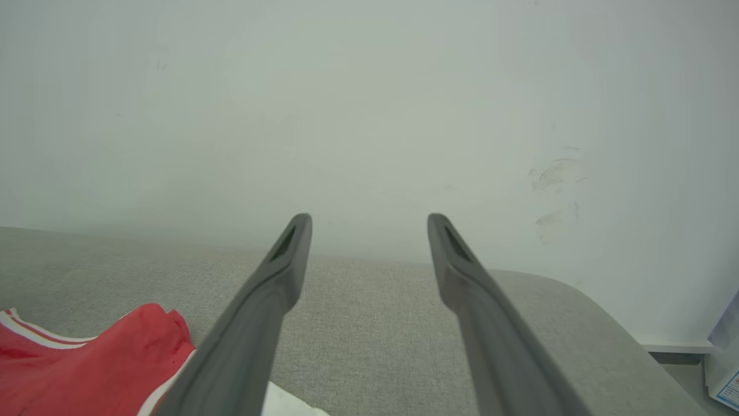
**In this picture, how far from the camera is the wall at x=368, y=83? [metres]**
0.510

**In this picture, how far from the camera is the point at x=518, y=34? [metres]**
0.473

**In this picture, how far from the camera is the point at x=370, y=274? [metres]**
0.399

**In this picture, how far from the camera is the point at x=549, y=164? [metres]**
0.549

